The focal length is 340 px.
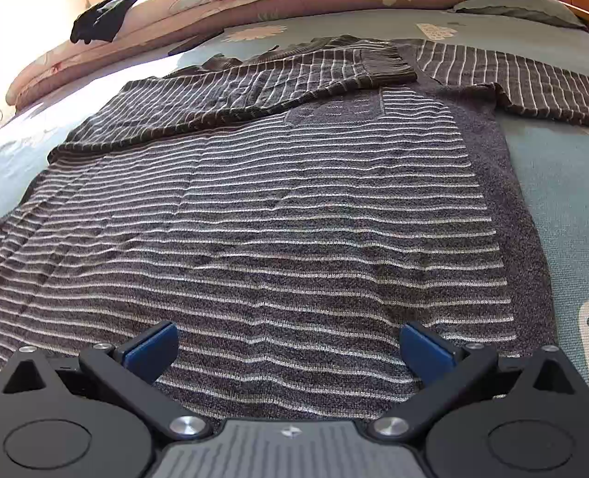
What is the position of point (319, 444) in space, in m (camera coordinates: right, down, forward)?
(0.004, 0.036, 0.052)

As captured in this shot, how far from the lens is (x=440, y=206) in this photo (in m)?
0.192

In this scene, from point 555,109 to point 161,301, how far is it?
36.6cm

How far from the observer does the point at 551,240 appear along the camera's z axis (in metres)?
0.162

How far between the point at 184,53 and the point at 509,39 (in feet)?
2.201

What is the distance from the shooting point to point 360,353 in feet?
0.468

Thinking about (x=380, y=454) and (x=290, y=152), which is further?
(x=290, y=152)

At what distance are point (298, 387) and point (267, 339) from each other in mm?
28

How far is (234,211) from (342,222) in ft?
0.244

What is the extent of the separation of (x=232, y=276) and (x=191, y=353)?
4.9 centimetres

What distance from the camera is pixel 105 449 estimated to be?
0.045 meters

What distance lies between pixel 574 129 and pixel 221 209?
0.326m

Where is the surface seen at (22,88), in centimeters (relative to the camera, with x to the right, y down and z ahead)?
(-111.6, -63.1, 98.7)

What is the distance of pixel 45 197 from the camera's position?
1.005 feet

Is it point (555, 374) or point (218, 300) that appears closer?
point (555, 374)

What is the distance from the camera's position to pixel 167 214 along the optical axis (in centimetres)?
24.0

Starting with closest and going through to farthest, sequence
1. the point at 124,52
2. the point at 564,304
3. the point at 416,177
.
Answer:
the point at 564,304
the point at 416,177
the point at 124,52

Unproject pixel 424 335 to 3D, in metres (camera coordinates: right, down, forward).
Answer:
(0.046, 0.034, 0.113)

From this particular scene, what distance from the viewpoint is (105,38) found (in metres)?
0.820

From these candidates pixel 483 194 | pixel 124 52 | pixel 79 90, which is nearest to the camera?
pixel 483 194

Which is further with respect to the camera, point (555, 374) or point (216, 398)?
point (216, 398)

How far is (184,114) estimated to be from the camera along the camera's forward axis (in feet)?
1.210

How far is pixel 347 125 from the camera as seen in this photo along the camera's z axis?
0.280 m
